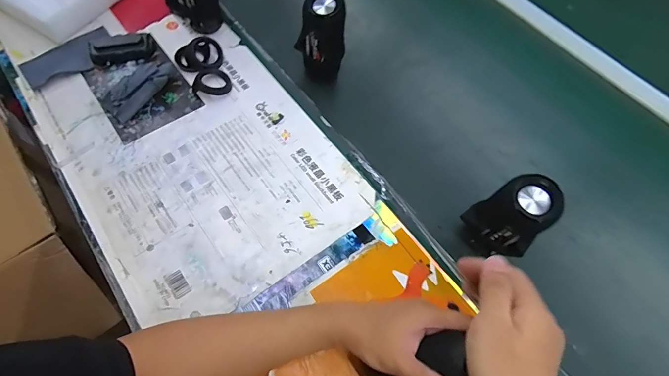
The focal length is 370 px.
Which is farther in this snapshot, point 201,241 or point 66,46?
point 66,46

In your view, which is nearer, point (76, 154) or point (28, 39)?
point (76, 154)

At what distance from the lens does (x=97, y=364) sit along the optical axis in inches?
12.29

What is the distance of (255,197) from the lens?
53.9cm

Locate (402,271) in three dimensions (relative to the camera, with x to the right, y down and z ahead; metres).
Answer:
(0.090, 0.115, 0.505)

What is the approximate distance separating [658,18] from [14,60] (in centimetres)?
155.6

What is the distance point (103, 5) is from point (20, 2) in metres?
0.200

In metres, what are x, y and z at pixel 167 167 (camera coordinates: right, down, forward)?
(-0.259, -0.032, 0.547)

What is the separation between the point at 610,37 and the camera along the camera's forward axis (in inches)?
45.41

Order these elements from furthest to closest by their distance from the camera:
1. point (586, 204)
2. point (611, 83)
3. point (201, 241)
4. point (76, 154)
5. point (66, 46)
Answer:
1. point (586, 204)
2. point (611, 83)
3. point (66, 46)
4. point (76, 154)
5. point (201, 241)

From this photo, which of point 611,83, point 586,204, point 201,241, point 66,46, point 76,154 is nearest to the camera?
point 201,241

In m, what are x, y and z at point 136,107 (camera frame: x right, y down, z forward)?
(-0.330, -0.134, 0.585)

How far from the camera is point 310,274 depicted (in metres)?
0.493

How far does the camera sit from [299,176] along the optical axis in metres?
0.563

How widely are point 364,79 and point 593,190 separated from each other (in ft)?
1.948

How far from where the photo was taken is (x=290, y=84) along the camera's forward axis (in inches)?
25.26

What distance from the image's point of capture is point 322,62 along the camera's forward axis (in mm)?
628

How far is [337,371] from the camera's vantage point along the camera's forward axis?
1.469 ft

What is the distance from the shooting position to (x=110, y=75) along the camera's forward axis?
62.8 cm

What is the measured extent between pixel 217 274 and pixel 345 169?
244 mm

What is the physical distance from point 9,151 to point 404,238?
832 mm

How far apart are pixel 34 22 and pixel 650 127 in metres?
1.244

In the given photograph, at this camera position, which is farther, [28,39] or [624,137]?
[624,137]
